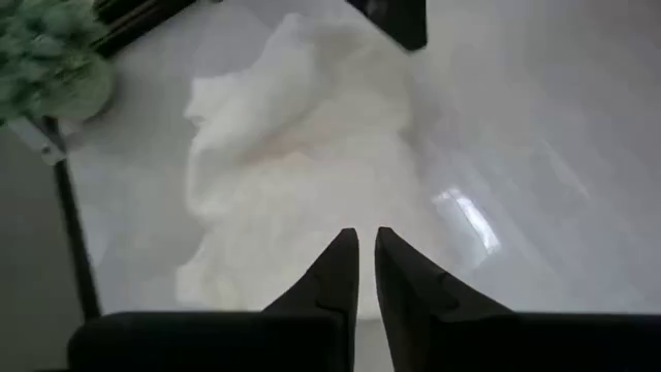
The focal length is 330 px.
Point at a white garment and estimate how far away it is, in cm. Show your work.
Location: (302, 166)
Edges: (189, 159), (414, 171)
Span in the image = √((414 − 189)² + (171 − 159)²) = 225 px
Real span ≈ 23.3 cm
Depth = focal length × real span / span in the image = 330 × 23.3 / 225 = 34.2 cm
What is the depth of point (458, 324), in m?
0.052
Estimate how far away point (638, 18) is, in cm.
29.6
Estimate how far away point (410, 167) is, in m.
0.304
